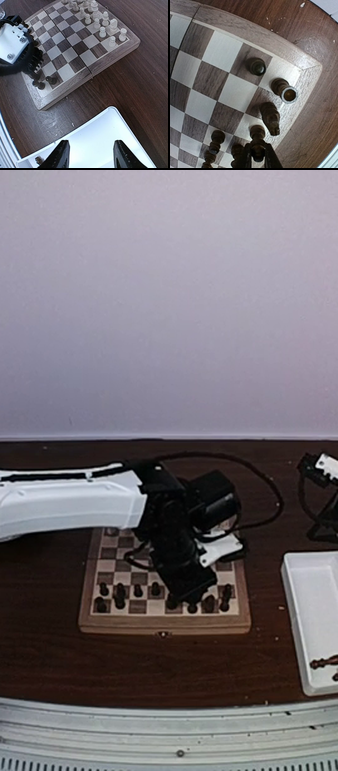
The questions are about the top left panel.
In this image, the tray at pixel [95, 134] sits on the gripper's right.
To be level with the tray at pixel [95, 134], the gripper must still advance 11.0 cm.
